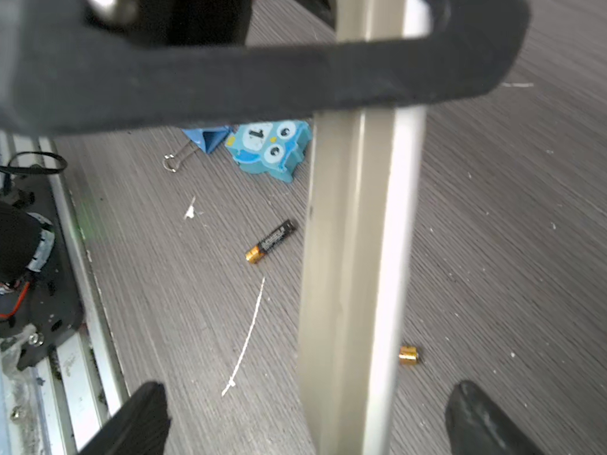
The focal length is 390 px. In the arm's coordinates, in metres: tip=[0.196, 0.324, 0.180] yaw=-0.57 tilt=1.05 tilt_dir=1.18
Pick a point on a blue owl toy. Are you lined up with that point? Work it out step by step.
Blue owl toy: pixel (268, 149)
Where the gripper would land if lowered vertically: (304, 400)
Error right in the picture ≈ -0.077 m
Error up in the picture ≈ 0.189 m
Picture right, in the arm's axes = (cos(yaw), sin(yaw)) = (cos(-0.57), sin(-0.57)) = (0.842, -0.540)
Picture up, in the arm's axes = (-sin(yaw), cos(yaw)) = (0.540, 0.842)
Move = error right * picture right + error up * picture up = -0.077 * (0.842, -0.540) + 0.189 * (0.540, 0.842) = (0.037, 0.201) m
New position = tip + move = (0.196, 0.324) + (0.037, 0.201) = (0.233, 0.525) m
Length of the move = sqrt(0.037^2 + 0.201^2) = 0.204 m
Lined up (within 0.02 m)? 0.204 >= 0.02, so no
